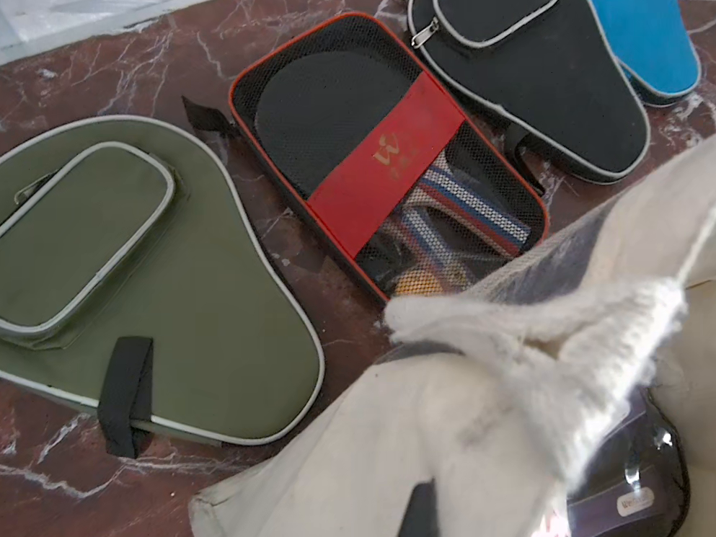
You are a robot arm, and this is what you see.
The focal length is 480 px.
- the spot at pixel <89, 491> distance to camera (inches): 14.2
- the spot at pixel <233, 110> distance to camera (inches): 16.5
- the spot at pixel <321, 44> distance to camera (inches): 17.6
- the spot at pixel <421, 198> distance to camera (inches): 15.9
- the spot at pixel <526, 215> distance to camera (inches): 15.9
